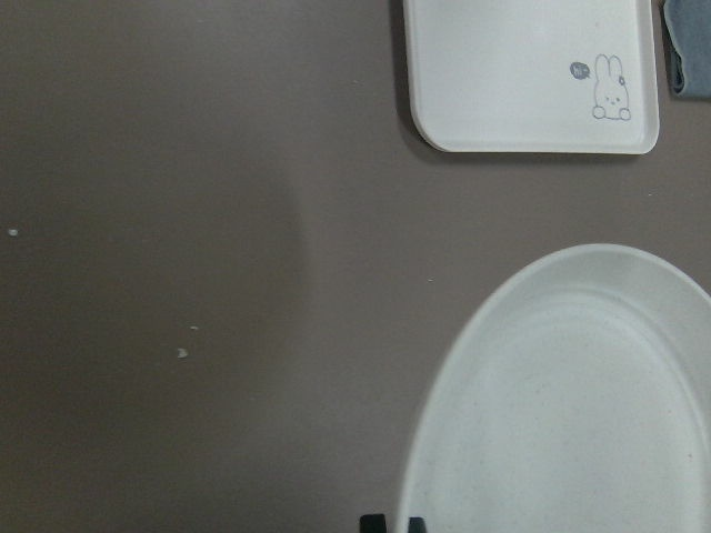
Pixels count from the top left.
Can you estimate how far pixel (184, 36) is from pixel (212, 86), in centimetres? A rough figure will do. The Euclidean distance from pixel (212, 86) to pixel (184, 36) measures 3 centimetres.
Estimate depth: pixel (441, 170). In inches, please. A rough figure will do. Pixel (441, 170) appears at a camera distance of 16 inches.
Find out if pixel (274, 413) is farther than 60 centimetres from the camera Nope.
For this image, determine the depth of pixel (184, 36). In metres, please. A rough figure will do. In camera coordinates, pixel (184, 36) has a depth of 0.31 metres.
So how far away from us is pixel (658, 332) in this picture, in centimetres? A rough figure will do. The camera sees pixel (658, 332) at a depth of 22 centimetres.
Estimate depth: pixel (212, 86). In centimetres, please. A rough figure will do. In camera coordinates, pixel (212, 86) has a depth of 32 centimetres.
